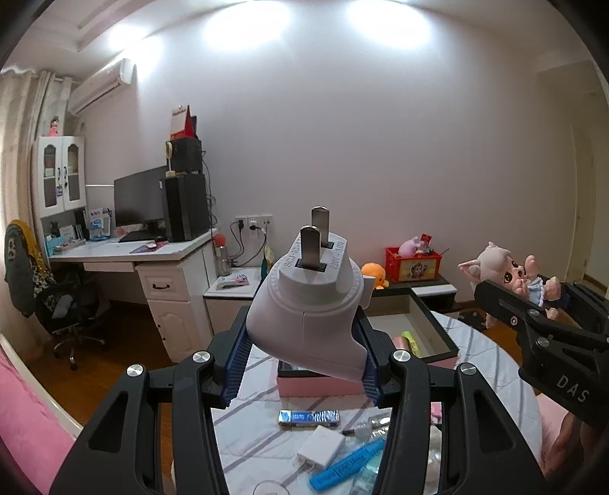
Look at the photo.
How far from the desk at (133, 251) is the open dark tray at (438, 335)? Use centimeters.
~133.7 centimeters.
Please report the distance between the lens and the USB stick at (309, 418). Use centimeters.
~24.4 centimeters.
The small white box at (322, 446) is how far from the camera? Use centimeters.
~19.6 centimeters.
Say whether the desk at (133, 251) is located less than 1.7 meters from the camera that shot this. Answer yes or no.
Yes.
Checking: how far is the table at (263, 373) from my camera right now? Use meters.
~0.340 meters.
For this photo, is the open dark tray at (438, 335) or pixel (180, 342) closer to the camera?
The open dark tray at (438, 335).
